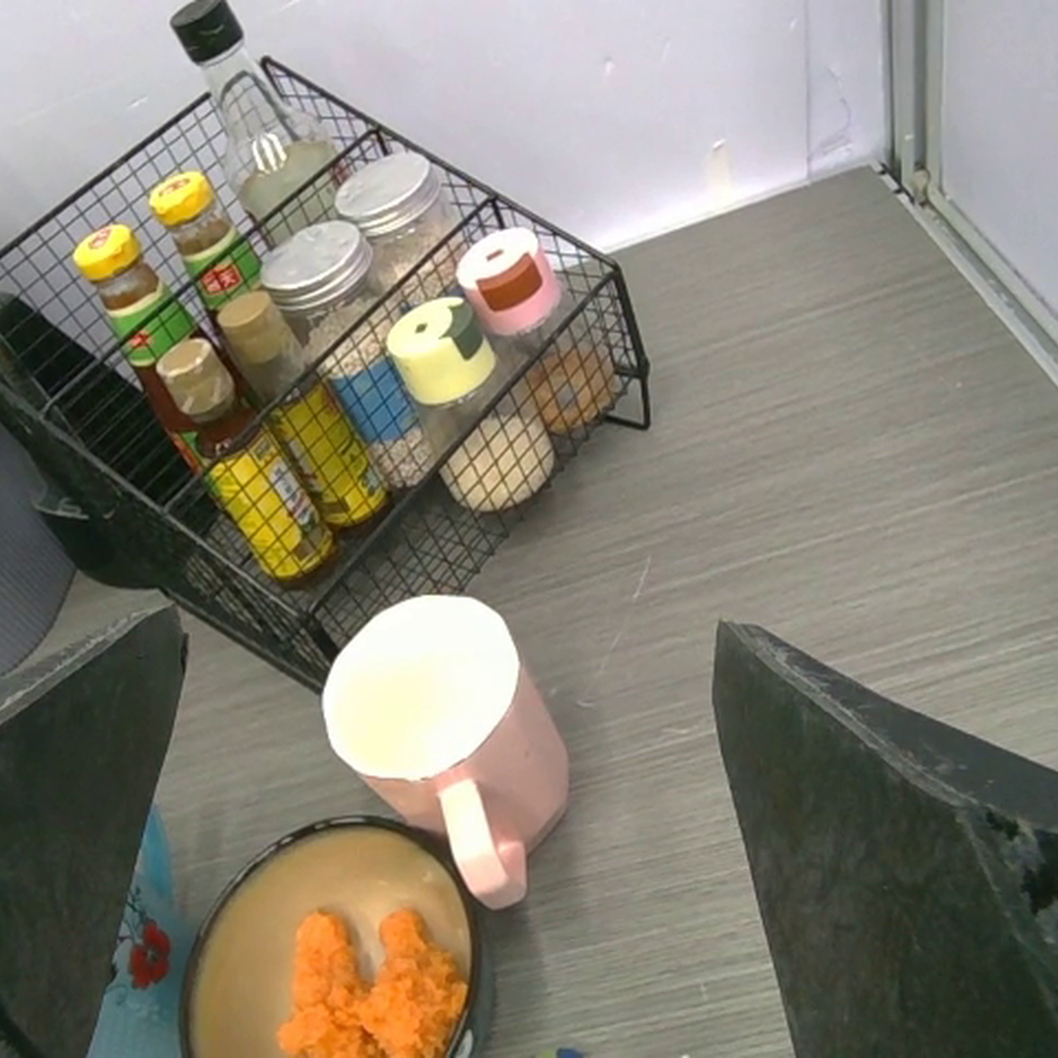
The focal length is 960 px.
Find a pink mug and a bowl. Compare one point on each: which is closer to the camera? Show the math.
Pink mug: at (439, 721), depth ≈ 36.0 cm
Bowl: at (355, 865), depth ≈ 40.7 cm
Compare the depths: 36.0 < 40.7
Answer: pink mug
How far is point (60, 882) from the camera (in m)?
0.107
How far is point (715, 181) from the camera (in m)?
0.725
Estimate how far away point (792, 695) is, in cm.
11.5
